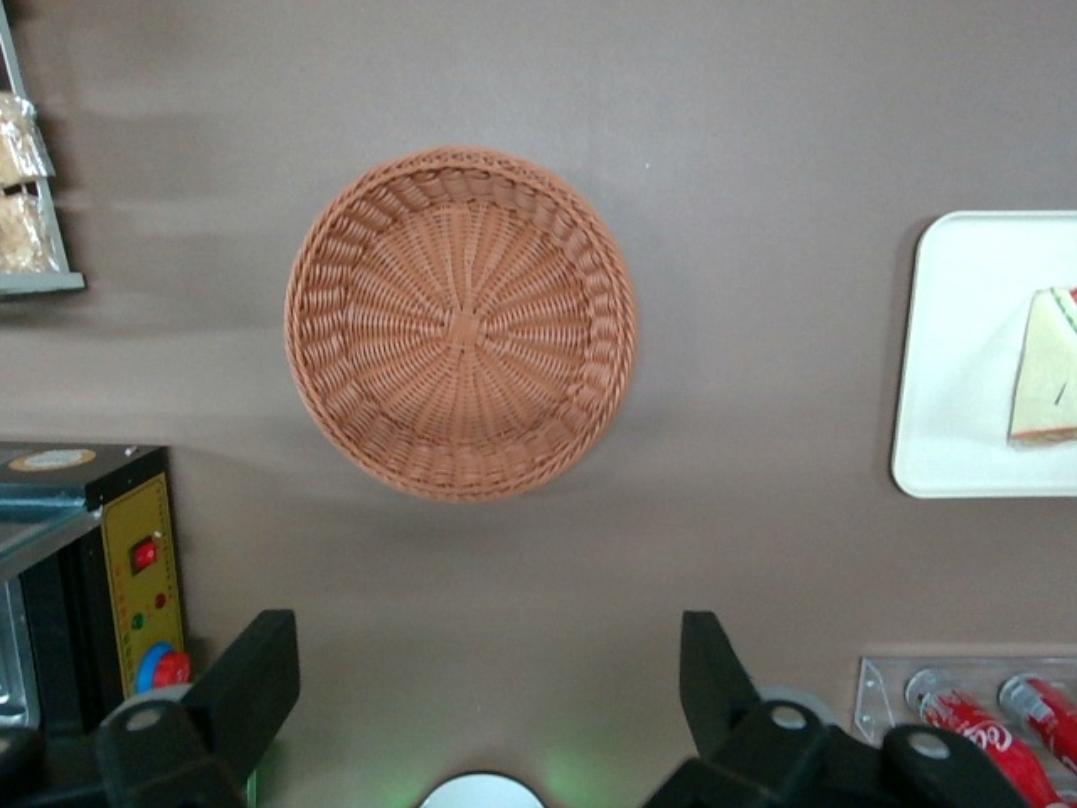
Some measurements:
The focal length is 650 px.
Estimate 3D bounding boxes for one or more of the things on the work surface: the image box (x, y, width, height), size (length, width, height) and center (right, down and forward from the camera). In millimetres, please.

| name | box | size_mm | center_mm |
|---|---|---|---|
| round wicker basket | [286, 146, 350, 356] | [285, 284, 52] | [-66, -63, 572] |

